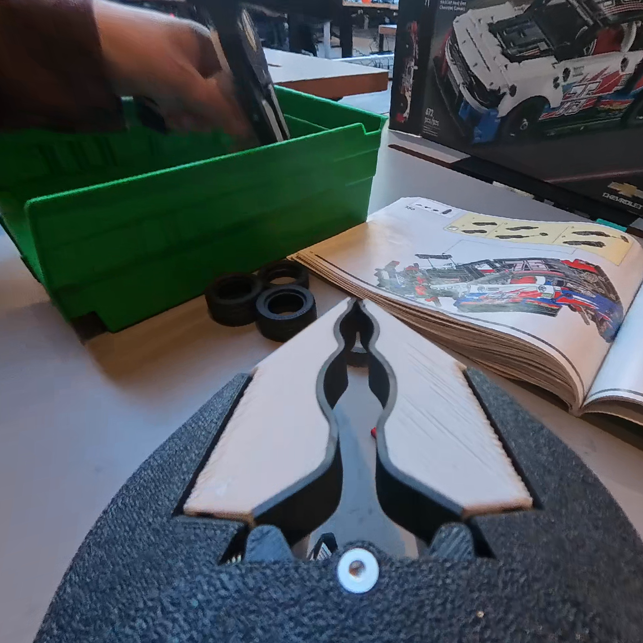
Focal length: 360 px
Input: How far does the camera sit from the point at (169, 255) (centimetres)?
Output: 27.3 centimetres.
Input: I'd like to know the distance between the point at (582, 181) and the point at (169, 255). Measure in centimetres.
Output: 48.9 centimetres.
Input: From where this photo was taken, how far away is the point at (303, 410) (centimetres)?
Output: 8.4 centimetres.
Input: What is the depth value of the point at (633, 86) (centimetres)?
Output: 36.7 centimetres.
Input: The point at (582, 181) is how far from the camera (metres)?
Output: 0.438 metres.
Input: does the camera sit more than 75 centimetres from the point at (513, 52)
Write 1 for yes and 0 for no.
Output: 0
